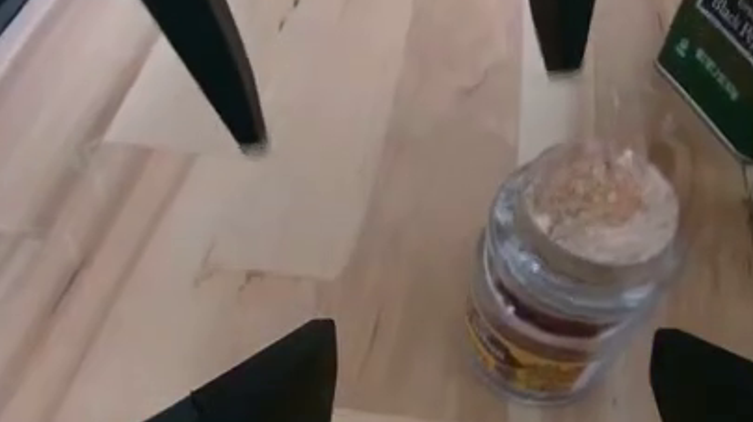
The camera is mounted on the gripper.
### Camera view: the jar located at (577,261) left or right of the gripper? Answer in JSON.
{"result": "right"}

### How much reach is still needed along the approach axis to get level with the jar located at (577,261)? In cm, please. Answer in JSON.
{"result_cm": 0.5}

